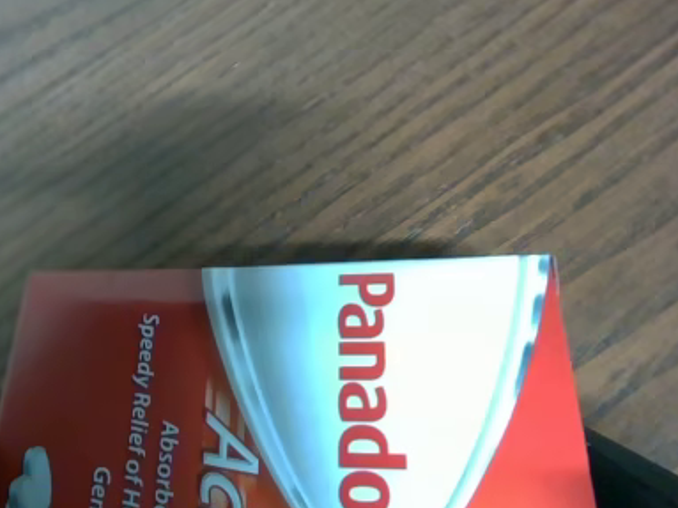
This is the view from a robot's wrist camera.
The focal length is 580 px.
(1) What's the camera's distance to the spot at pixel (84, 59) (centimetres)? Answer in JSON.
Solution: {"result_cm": 15.4}
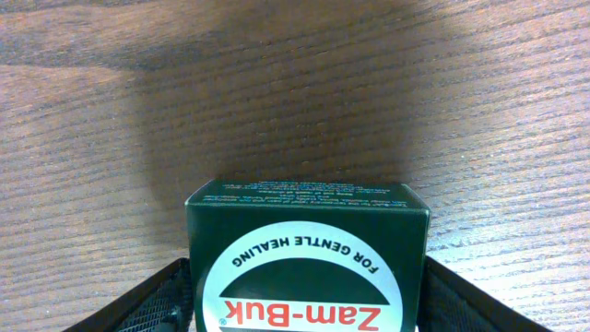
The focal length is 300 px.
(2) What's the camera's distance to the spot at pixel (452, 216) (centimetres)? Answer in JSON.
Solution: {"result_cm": 10.0}
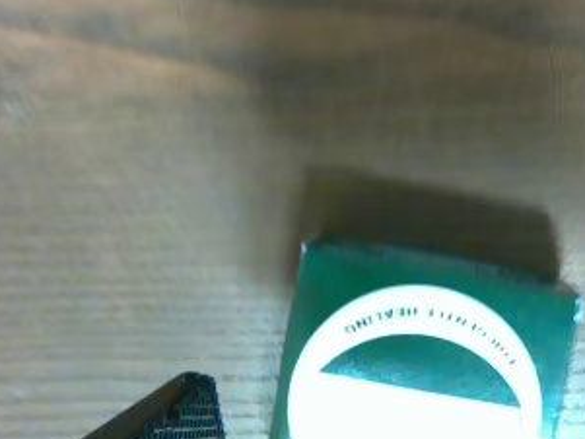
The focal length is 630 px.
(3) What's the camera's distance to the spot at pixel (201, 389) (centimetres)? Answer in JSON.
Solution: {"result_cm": 10.4}
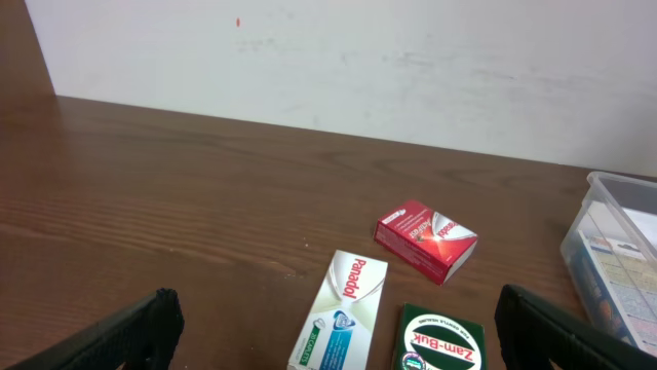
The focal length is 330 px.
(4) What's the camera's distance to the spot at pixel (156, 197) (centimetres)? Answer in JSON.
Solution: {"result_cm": 39.8}
